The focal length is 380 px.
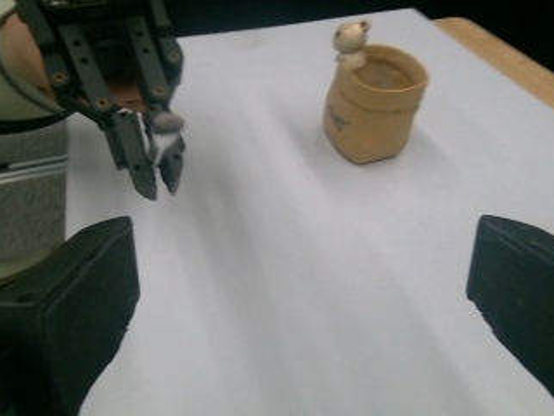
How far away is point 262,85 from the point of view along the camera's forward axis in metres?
0.42

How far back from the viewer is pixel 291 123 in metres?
0.38

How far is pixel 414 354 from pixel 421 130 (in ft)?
0.76

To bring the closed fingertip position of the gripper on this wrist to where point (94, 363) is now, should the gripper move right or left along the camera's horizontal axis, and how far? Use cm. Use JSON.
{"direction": "left", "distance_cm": 4.0}

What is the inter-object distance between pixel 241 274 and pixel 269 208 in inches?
2.54

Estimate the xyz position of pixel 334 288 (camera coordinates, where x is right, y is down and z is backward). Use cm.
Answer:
(4.0, 5.6, -26.2)

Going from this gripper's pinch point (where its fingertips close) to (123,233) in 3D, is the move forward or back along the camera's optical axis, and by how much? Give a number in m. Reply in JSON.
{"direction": "back", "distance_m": 0.029}

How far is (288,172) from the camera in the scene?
0.33 m

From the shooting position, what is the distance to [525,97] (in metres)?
0.43

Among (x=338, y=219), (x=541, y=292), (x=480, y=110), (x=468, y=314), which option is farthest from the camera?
(x=480, y=110)

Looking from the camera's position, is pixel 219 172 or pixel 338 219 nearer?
pixel 338 219

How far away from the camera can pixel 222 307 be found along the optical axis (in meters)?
0.25

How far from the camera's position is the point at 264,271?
26.8cm

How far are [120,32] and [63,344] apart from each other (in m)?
0.19

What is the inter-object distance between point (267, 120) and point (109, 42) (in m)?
0.20

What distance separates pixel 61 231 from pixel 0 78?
2.869ft

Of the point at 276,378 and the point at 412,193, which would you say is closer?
the point at 276,378

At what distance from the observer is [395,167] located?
34.5cm

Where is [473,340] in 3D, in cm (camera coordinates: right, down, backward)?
(12.5, 8.5, -24.2)

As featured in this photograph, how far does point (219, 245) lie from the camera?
28.1 cm

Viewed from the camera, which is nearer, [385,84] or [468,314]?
[468,314]

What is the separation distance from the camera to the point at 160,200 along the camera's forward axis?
0.31 metres

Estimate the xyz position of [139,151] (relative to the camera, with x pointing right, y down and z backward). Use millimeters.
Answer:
(-65, -26, -175)

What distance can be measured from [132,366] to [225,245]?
102mm

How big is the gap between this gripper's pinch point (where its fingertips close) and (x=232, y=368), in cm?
14.6

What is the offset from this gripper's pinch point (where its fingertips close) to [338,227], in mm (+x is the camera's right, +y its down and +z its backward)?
(42, 9, -184)

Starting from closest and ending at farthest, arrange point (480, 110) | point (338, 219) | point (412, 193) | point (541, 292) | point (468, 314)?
point (541, 292)
point (468, 314)
point (338, 219)
point (412, 193)
point (480, 110)
